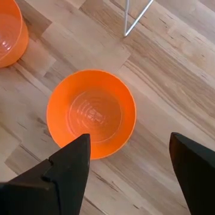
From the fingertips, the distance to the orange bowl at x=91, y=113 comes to 20 centimetres.
